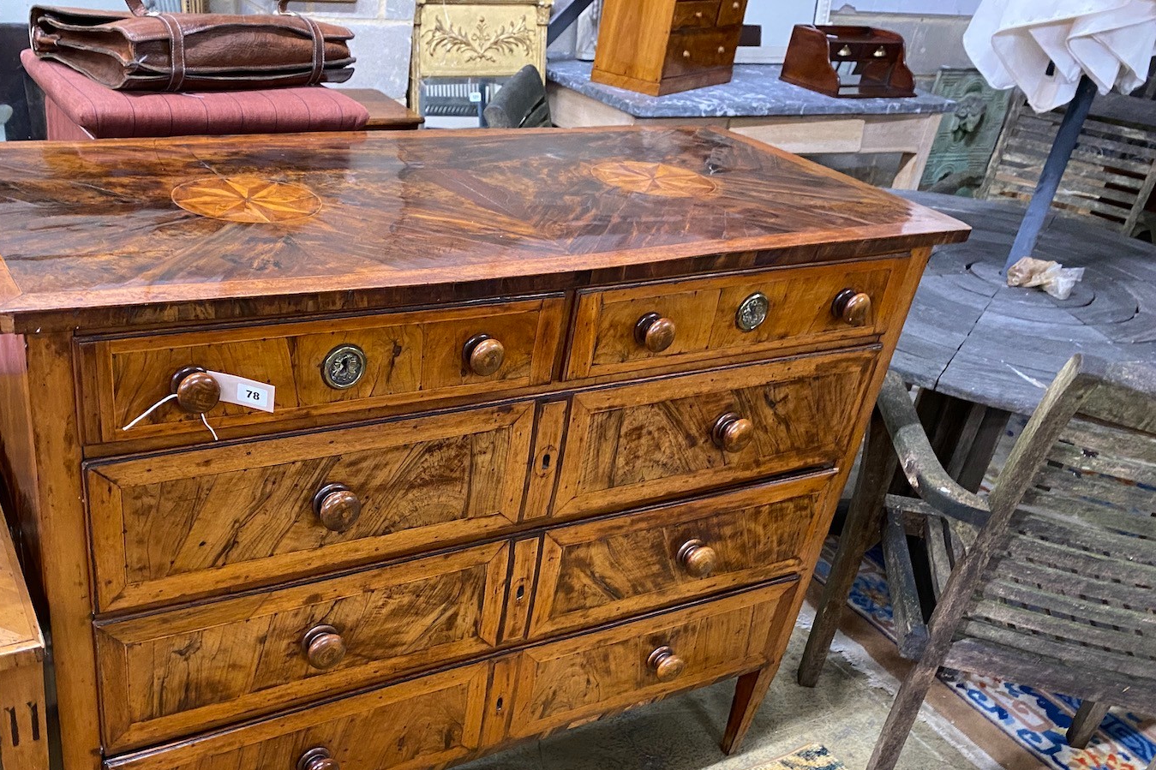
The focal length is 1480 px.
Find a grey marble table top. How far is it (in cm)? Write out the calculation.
Position in the image: (739, 95)
Edge pixels: (546, 75), (955, 107)
Span in pixels = sqrt((955 - 546)**2 + (107 - 75)**2) = 410 px
True span ~ 96.4 cm
Distance from the camera = focal length * true span / span in pixels = 1480 * 96.4 / 410 = 348.0 cm
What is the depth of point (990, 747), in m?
2.622
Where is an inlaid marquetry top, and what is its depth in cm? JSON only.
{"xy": [380, 213], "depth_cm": 188.3}
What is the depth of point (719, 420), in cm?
205.7
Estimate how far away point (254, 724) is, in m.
1.932
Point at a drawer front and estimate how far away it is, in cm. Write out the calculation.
Position in the image: (308, 379)
Edge pixels: (84, 383), (559, 336)
Span in pixels = sqrt((559 - 84)**2 + (383 - 336)**2) = 477 px
True span ~ 55.4 cm
Distance from the camera = focal length * true span / span in pixels = 1480 * 55.4 / 477 = 171.9 cm
